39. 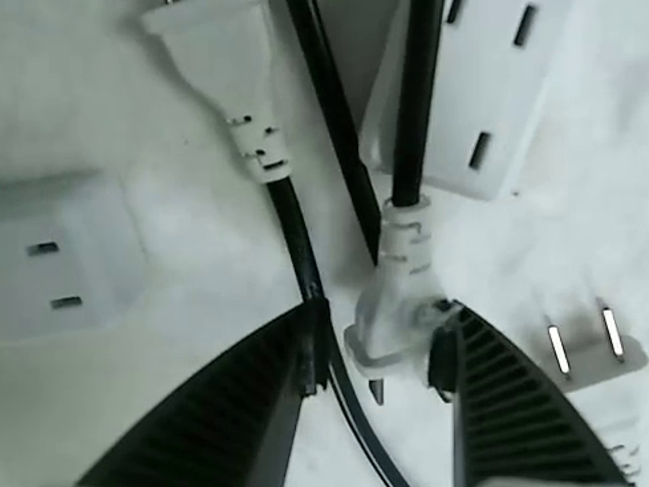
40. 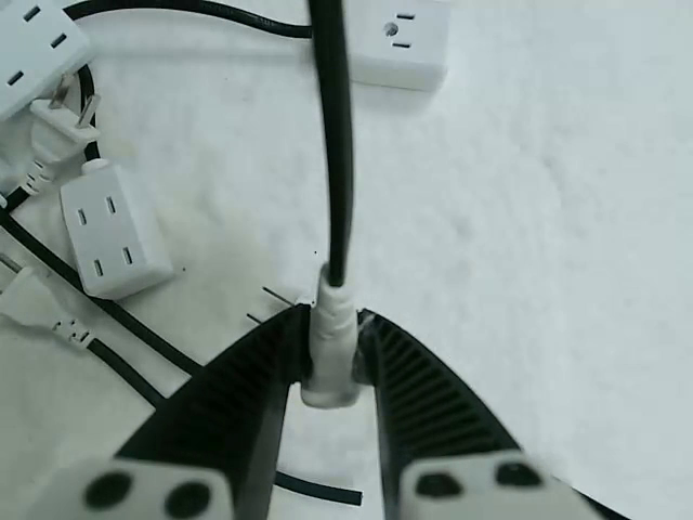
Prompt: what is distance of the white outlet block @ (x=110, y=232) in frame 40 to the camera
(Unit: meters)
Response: roughly 0.190m

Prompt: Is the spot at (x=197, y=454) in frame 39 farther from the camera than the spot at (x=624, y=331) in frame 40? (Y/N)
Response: N

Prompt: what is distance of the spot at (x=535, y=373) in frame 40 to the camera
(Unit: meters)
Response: roughly 0.196m

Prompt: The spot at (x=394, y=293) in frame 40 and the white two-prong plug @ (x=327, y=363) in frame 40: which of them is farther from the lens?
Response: the spot at (x=394, y=293) in frame 40

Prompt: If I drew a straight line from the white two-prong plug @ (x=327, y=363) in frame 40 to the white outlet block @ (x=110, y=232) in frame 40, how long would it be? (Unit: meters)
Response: roughly 0.114m

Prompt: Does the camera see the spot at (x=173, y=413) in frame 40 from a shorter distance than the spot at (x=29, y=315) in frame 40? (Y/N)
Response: Y

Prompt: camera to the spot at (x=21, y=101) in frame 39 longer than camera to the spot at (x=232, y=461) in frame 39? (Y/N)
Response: Y

